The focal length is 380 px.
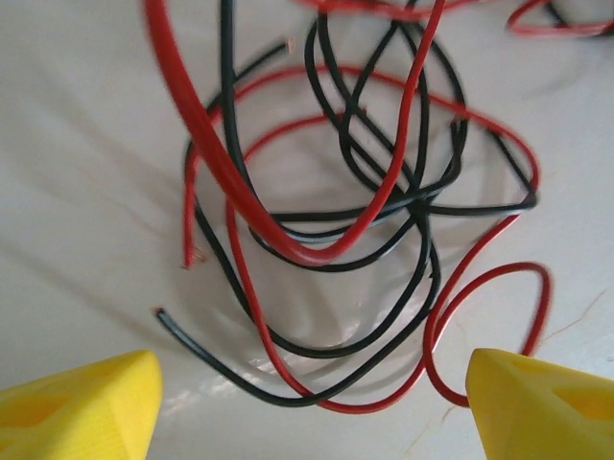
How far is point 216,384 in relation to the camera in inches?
5.28

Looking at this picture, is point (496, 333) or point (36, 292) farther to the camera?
point (496, 333)

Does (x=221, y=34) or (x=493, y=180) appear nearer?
(x=221, y=34)

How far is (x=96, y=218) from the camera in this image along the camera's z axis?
122 mm

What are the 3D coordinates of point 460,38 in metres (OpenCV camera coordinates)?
(0.060, -0.075, 0.147)

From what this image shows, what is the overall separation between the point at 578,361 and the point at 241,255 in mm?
159

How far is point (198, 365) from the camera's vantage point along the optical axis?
0.433ft

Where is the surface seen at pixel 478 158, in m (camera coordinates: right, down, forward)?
(0.069, -0.029, 0.152)

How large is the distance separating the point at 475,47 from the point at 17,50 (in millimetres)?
160

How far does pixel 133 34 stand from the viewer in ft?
0.399

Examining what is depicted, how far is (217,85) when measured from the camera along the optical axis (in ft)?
0.421

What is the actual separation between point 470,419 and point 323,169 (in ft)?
0.401

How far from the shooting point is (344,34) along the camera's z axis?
5.38 inches

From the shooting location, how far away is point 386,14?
139 mm

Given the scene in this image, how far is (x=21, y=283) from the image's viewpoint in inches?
4.67

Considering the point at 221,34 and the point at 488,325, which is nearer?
the point at 221,34
